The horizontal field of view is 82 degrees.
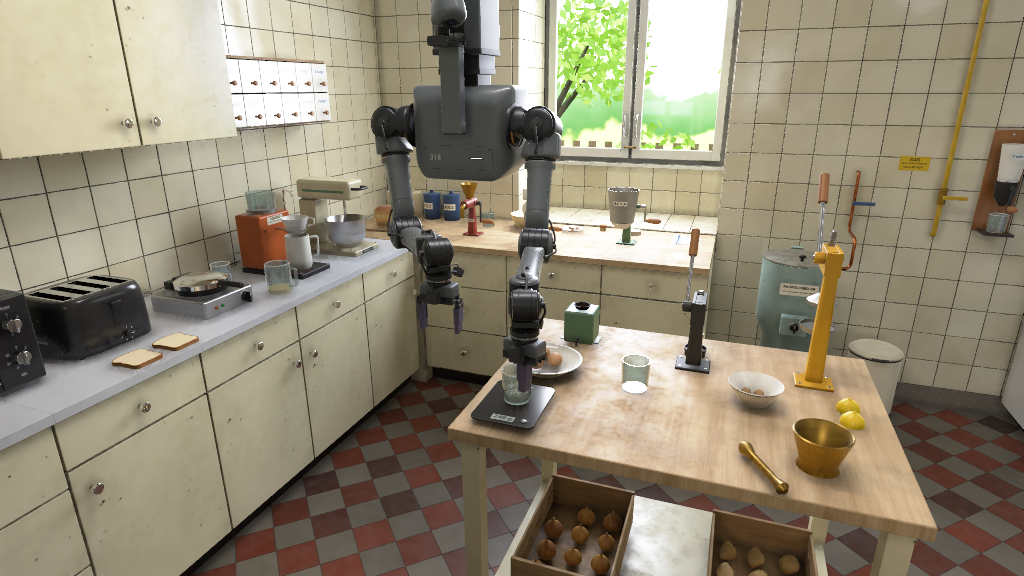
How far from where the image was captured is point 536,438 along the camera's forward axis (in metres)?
1.438

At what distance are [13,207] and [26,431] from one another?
0.873 metres

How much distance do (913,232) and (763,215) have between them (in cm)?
72.0

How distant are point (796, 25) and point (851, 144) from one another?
65.8 cm

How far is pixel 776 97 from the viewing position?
3.080 m

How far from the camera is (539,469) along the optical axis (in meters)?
2.735

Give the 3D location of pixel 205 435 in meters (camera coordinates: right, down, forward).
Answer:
(-1.063, 0.512, 2.062)

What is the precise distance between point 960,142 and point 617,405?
249.1cm

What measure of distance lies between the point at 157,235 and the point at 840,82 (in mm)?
3244

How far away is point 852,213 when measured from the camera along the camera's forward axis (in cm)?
307.6

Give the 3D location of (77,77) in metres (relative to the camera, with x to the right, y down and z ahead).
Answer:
(-1.310, -0.635, 1.792)

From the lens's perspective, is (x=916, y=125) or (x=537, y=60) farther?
(x=537, y=60)

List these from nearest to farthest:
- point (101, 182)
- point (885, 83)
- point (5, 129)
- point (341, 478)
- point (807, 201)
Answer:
point (5, 129) → point (101, 182) → point (341, 478) → point (885, 83) → point (807, 201)

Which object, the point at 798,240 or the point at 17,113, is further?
the point at 798,240

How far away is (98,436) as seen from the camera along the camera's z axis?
66.87 inches

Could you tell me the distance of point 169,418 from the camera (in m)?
1.917

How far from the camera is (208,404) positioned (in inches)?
81.48

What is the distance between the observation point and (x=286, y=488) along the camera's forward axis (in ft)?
8.514

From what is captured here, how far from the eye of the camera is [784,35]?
2.985 meters

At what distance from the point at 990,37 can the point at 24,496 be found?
4.001m

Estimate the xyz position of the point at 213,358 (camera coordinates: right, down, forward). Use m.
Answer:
(-1.034, 0.244, 2.059)

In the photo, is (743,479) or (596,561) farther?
(596,561)

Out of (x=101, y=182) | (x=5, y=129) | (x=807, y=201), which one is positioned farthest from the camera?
(x=807, y=201)
